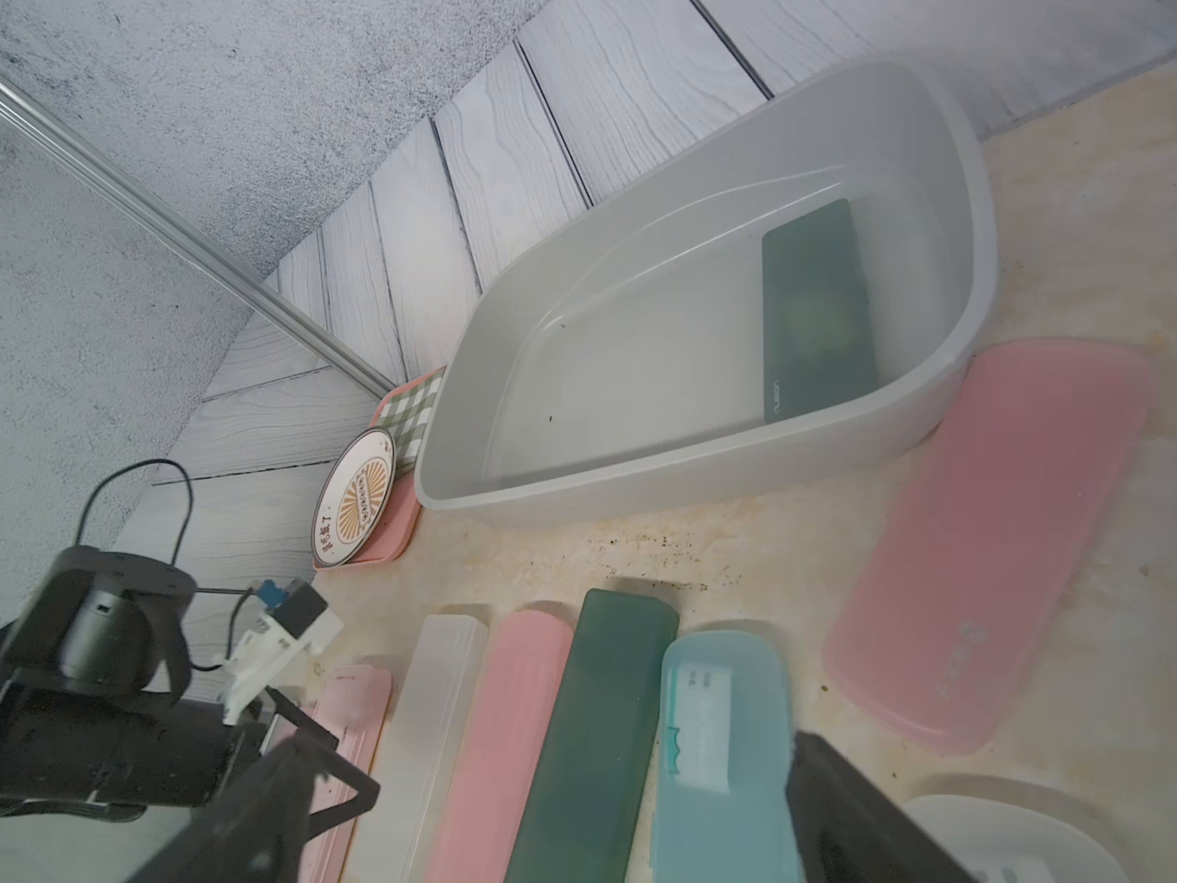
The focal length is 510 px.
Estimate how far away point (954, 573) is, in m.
0.262
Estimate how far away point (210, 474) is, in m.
0.744
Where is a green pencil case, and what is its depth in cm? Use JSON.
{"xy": [575, 833], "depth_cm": 30.5}
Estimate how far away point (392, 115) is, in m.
0.585
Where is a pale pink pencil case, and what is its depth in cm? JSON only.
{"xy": [352, 703], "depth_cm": 48.6}
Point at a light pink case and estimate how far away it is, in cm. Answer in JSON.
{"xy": [945, 618], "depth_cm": 25.5}
